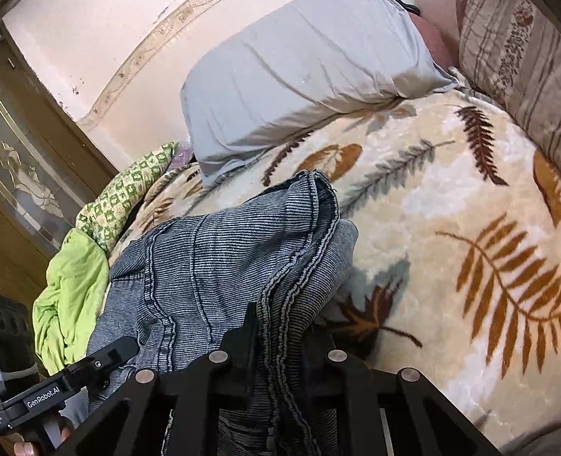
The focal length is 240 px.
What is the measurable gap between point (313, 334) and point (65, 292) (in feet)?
2.281

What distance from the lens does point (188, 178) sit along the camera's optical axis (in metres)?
0.707

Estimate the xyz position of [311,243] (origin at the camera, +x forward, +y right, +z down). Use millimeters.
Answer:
(126, 16, 8)

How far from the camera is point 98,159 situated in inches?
39.44

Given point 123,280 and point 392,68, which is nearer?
point 123,280

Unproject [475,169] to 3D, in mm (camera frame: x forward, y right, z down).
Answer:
(232, 249, -81)

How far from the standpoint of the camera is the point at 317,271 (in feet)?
0.375

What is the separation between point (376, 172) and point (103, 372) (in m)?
0.389

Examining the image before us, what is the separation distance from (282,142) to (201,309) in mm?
471

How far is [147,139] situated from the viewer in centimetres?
106.1

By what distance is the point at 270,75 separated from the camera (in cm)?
47.3

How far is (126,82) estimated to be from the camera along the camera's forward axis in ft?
2.694

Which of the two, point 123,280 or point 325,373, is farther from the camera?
point 123,280

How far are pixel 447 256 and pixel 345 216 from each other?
14.1cm

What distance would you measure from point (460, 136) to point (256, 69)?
44.9 cm

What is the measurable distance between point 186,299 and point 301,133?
463mm

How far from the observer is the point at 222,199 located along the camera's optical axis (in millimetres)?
507

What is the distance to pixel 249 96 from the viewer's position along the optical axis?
0.501m

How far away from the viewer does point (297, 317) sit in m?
0.100

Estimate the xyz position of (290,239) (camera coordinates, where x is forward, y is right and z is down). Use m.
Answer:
(0.129, 0.005, 0.006)

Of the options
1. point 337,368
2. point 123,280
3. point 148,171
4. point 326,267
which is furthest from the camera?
point 148,171

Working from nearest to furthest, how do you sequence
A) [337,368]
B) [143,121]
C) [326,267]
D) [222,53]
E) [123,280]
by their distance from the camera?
[337,368]
[326,267]
[123,280]
[222,53]
[143,121]

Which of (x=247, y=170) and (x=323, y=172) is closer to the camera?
(x=323, y=172)
